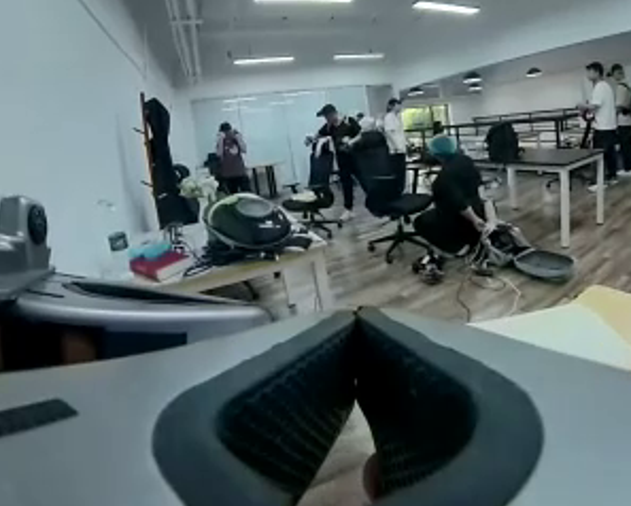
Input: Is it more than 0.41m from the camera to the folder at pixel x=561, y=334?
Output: yes
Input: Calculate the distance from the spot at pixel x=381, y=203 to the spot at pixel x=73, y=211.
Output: 2.33m
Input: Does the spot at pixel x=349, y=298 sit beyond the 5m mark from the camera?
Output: no
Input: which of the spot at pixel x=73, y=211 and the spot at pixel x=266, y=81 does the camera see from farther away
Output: the spot at pixel x=266, y=81
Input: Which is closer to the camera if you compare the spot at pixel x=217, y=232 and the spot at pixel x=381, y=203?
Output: the spot at pixel x=217, y=232
